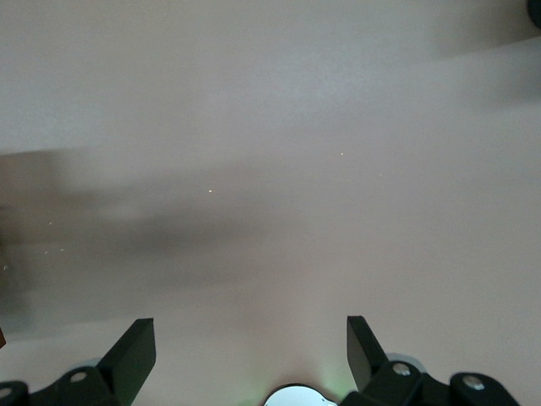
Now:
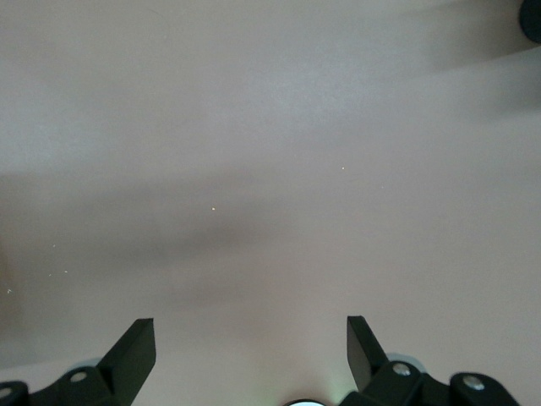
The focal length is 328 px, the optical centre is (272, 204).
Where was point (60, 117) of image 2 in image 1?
[58, 93]
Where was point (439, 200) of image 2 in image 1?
[437, 189]
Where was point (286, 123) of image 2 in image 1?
[286, 106]
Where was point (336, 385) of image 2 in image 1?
[329, 370]
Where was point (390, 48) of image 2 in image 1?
[393, 32]
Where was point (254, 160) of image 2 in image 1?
[252, 143]
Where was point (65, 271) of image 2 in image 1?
[61, 250]
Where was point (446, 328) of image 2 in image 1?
[440, 318]
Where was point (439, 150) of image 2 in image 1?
[439, 139]
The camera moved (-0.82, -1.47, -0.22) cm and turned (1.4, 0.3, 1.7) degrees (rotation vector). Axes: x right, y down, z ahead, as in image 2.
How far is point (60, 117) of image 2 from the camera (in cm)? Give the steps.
In image 1: (58, 93)
Lens distortion: small
Without the rotation = (58, 93) rotated by (-1.4, -0.3, -1.7) degrees = (54, 108)
Disparity in y = 108 − 117 = -9 px, too small to triangulate
Estimated depth ≈ 56.0 cm
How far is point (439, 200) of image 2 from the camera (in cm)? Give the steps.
In image 1: (437, 189)
Lens distortion: small
Without the rotation = (437, 189) rotated by (-1.4, -0.3, -1.7) degrees = (434, 192)
Disparity in y = 192 − 200 = -8 px, too small to triangulate
Estimated depth ≈ 60.0 cm
